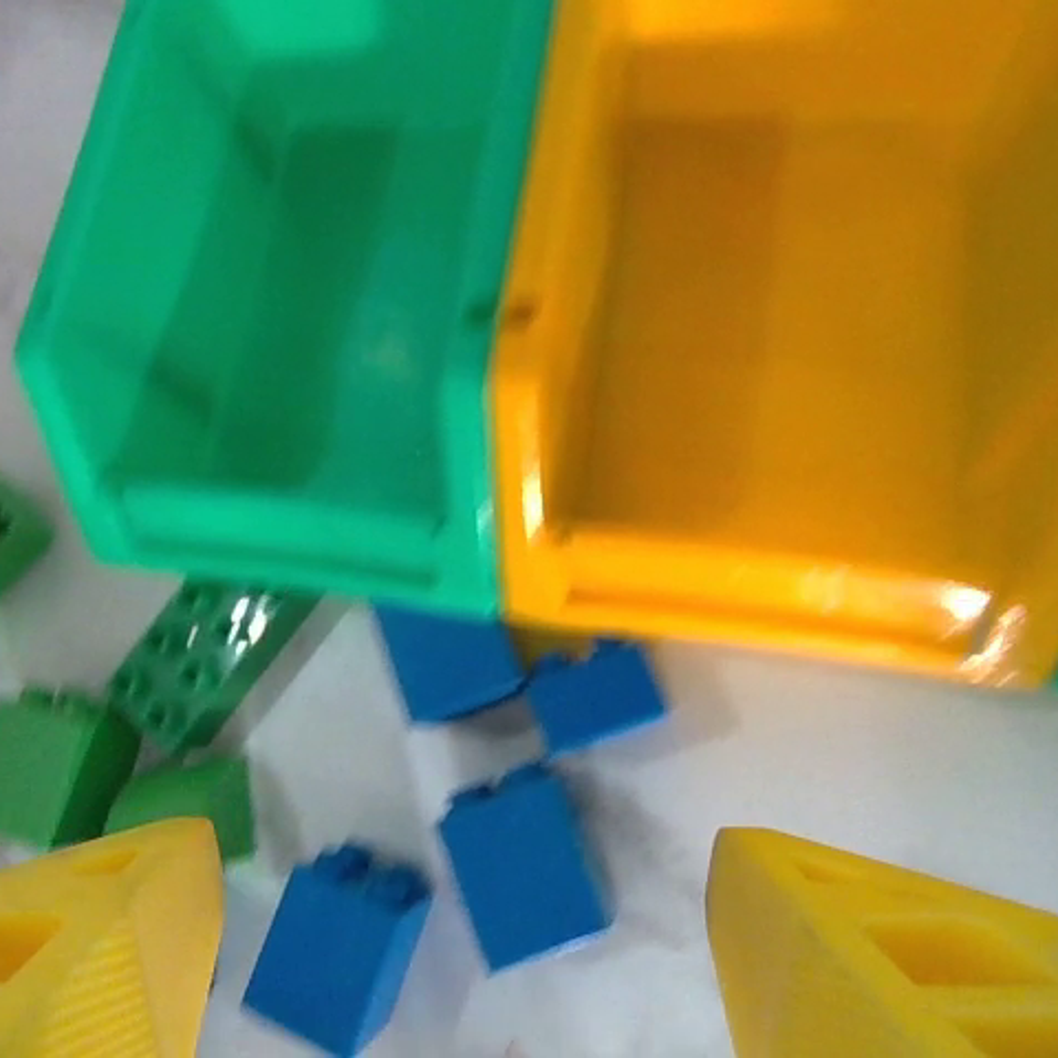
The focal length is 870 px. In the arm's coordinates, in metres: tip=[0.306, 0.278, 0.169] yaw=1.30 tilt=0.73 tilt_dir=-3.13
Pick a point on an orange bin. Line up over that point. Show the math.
Orange bin: pixel (814, 309)
Where the gripper would land: (607, 812)
Offset right in the image ~ 0.066 m
Offset up in the image ~ 0.138 m
Image right, in the arm's axes = (cos(yaw), sin(yaw)) = (cos(1.30), sin(1.30)) = (0.267, 0.964)
Image up, in the arm's axes = (-sin(yaw), cos(yaw)) = (-0.964, 0.267)
Move = offset right * image right + offset up * image up = 0.066 * (0.267, 0.964) + 0.138 * (-0.964, 0.267) = (-0.115, 0.100) m
Goal = tip + move = (0.306, 0.278) + (-0.115, 0.100) = (0.191, 0.378) m
Length of the move = sqrt((-0.115)**2 + 0.100**2) = 0.152 m
Lined up already (within 0.02 m)? 0.152 >= 0.02, so no
